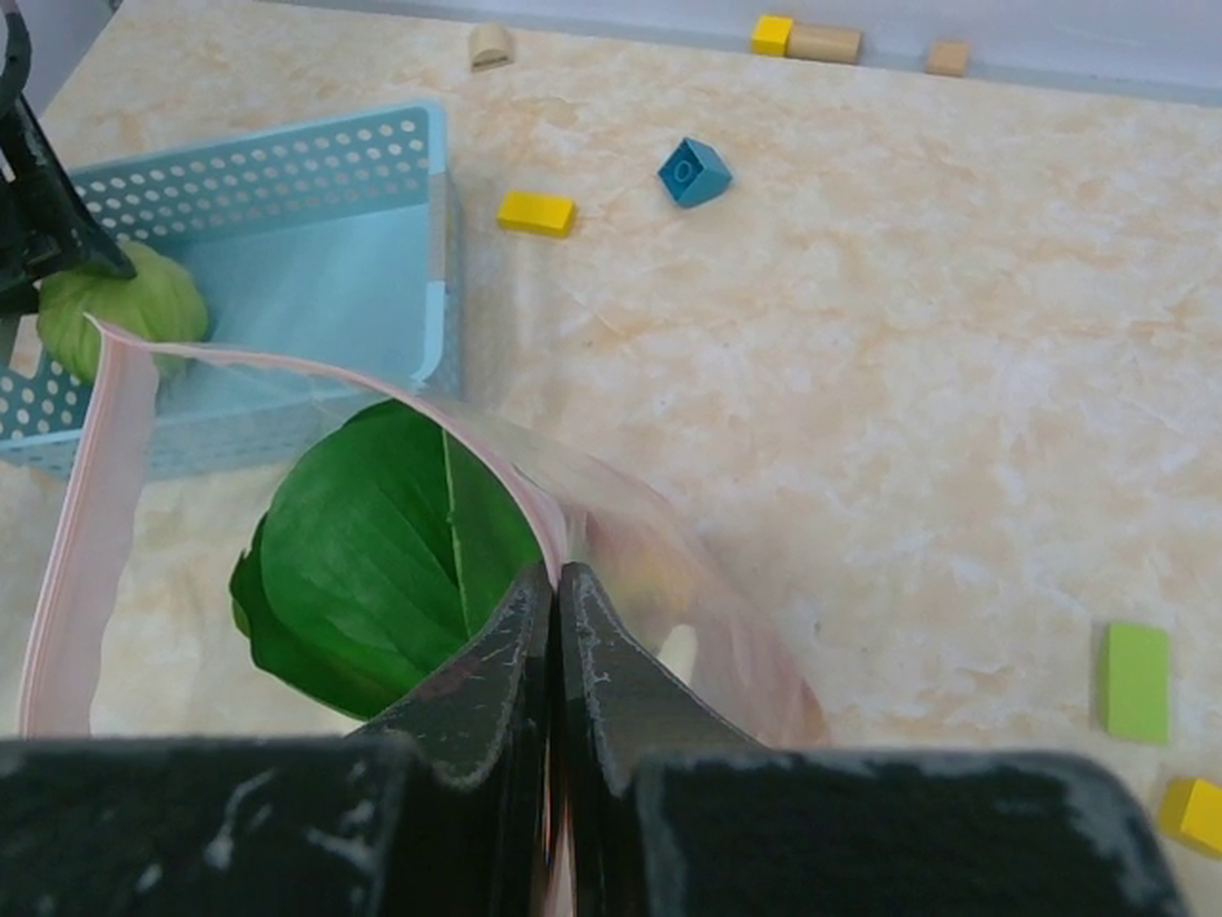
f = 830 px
How big is the green brick along its longest side in millimeters?

Roughly 55 mm.

Is the green brick more than 15 mm wide, edge to edge?

yes

Work out which of the green brick and the green leafy vegetable at pixel <386, 554> is closer to the camera.

the green leafy vegetable

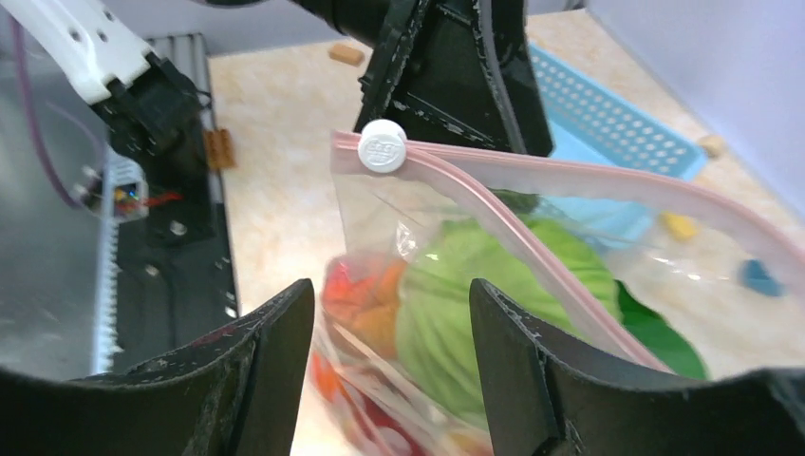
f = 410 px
Work out which of the white slider at pixel <381, 144> and the pale pink zipper is closer to the camera.

the white slider

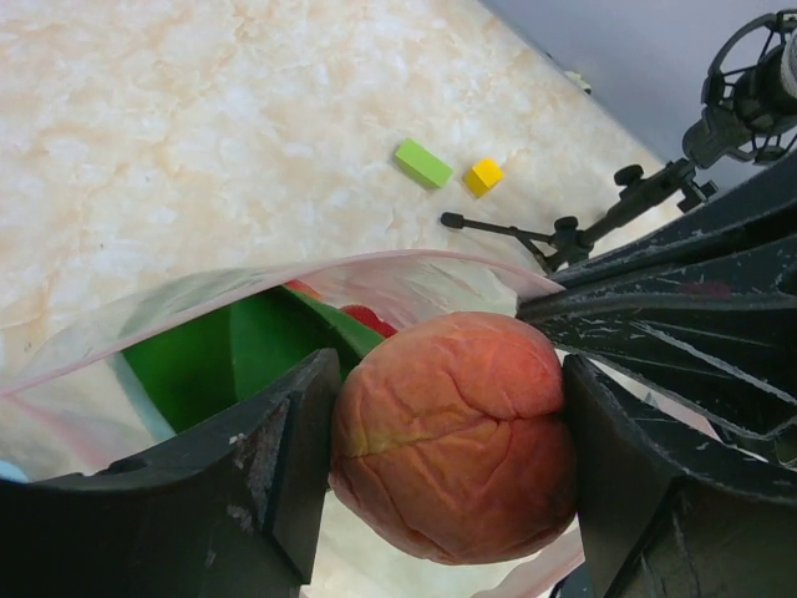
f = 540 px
Work out which of the red-yellow fruit at pixel <452, 474> and the green block at pixel <422, 167> is closer to the camera.

the red-yellow fruit

